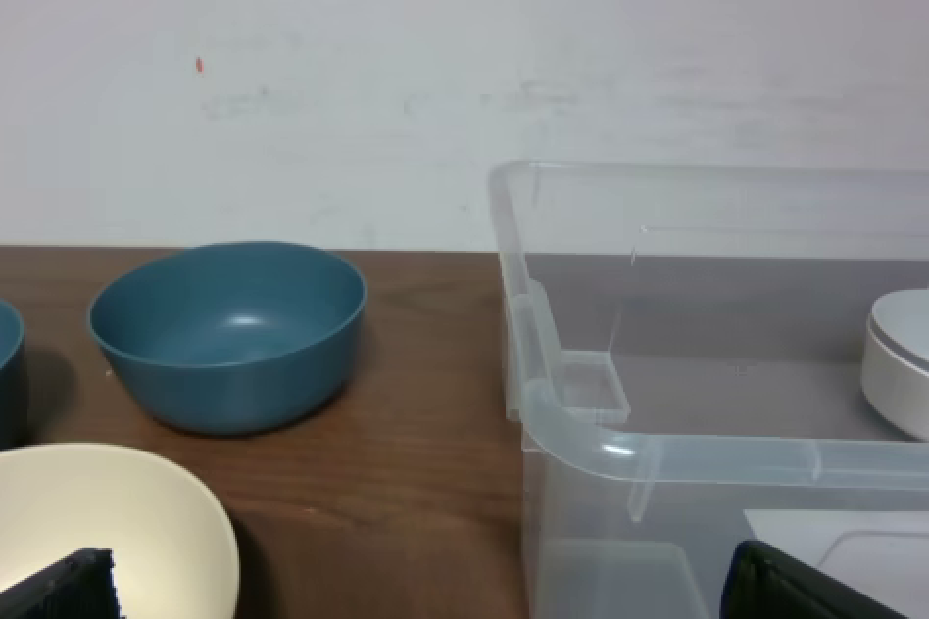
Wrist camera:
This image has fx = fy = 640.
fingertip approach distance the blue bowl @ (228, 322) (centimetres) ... 36
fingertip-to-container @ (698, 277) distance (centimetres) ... 37
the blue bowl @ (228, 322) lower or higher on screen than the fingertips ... higher
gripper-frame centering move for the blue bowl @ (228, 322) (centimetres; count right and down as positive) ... -13, 11
